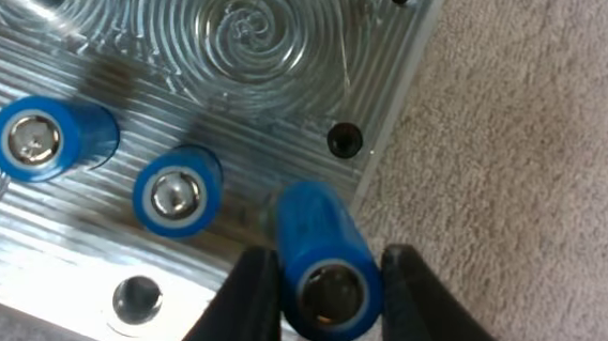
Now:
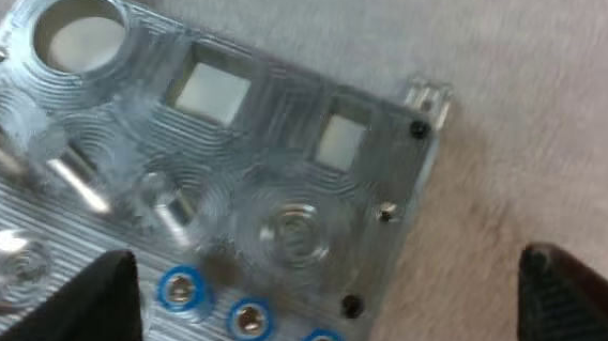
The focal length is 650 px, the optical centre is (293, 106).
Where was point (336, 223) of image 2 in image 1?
[320, 6]
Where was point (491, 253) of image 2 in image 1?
[534, 44]
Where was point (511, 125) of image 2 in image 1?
out of view
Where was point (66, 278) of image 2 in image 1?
out of view
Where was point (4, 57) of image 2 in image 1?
out of view
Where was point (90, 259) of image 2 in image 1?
out of view
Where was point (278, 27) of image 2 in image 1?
out of view
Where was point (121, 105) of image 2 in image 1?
out of view
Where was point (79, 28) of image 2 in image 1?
out of view
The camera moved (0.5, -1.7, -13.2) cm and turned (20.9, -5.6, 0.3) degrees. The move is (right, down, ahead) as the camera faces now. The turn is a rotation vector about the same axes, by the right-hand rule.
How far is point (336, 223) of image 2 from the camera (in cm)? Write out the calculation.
In image 1: (320, 6)
Lens distortion: small
With the camera's turn undone = (320, 6) rotated by (-20.9, 5.6, -0.3) degrees = (386, 246)
Shift in x = 386 - 336 = 50 px
Pixels from centre = 386 - 293 = 93 px
Depth = (focal length * move right - pixels from centre * move ahead) / shift = (650 * 0.5 - 93 * (-13.2)) / 50 = (325 - (-1227.6)) / 50 = 1552.6 / 50 = 31.1 cm
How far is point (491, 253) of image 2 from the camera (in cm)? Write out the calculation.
In image 1: (534, 44)
Lens distortion: small
With the camera's turn undone = (534, 44) rotated by (-20.9, 5.6, -0.3) degrees = (620, 287)
Shift in x = 620 - 491 = 129 px
Pixels from centre = 620 - 293 = 327 px
Depth = (focal length * move right - pixels from centre * move ahead) / shift = (650 * 0.5 - 327 * (-13.2)) / 129 = (325 - (-4316.4)) / 129 = 4641.4 / 129 = 36.0 cm
